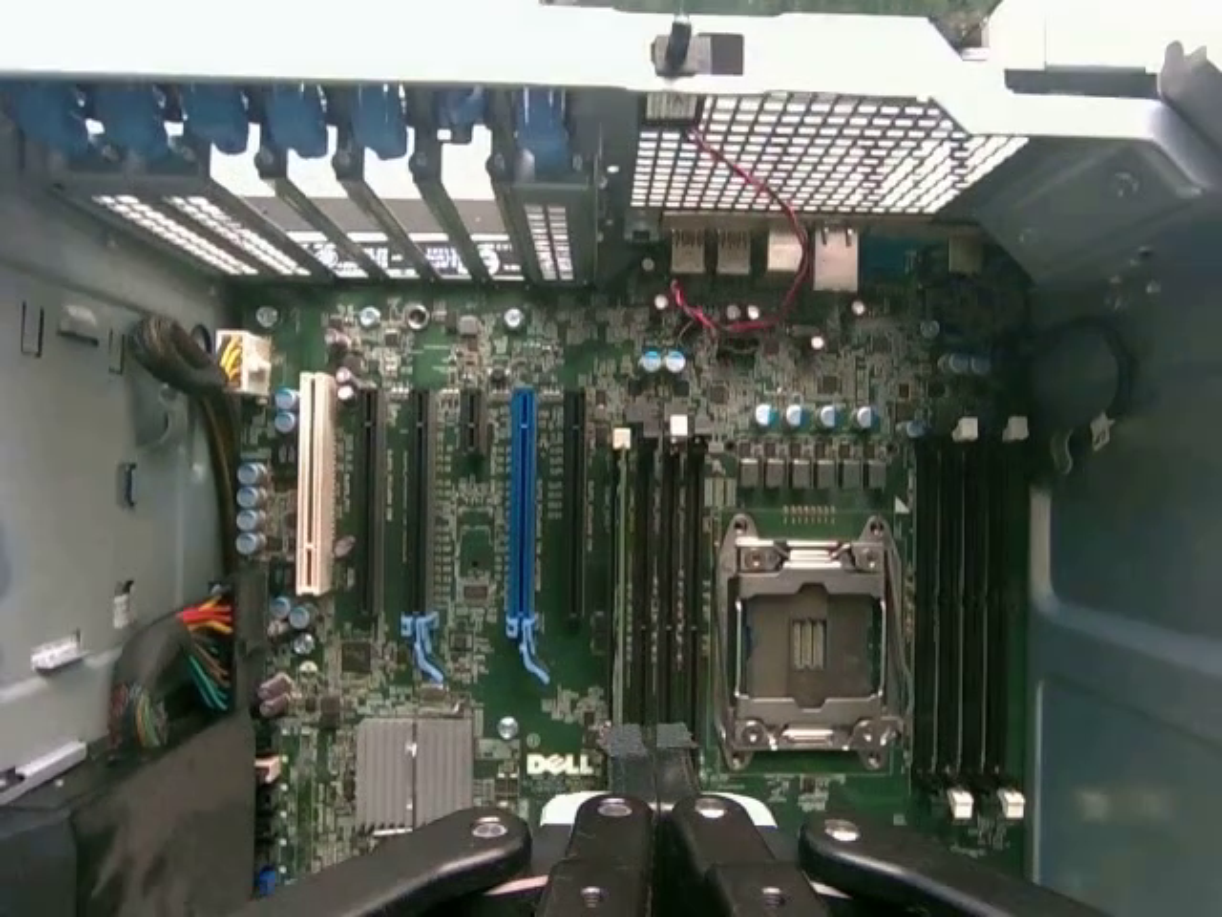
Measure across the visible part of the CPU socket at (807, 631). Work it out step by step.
Physical size ≈ 8.4 cm
Endpoints: (806, 748), (809, 540)
Size in the image = √((809 - 806)² + (748 - 540)²) = 208 px
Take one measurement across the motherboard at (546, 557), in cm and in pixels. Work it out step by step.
Physical size ≈ 31.5 cm
Endpoints: (258, 562), (1024, 550)
Size in the image = √((1024 - 258)² + (562 - 550)²) = 766 px
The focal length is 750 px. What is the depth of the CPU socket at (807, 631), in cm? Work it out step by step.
Depth = focal length × physical size / size in the image = 750 × 8.4 / 208 = 30.3 cm
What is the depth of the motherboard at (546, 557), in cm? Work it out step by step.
Depth = focal length × physical size / size in the image = 750 × 31.5 / 766 = 30.8 cm
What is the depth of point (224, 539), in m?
0.305
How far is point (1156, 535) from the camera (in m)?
0.244
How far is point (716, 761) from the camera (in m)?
0.306
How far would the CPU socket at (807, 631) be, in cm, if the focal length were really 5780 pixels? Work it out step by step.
Depth = focal length × physical size / size in the image = 5780 × 8.4 / 208 = 233.4 cm
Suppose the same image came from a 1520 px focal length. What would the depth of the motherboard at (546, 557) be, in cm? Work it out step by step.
Depth = focal length × physical size / size in the image = 1520 × 31.5 / 766 = 62.5 cm
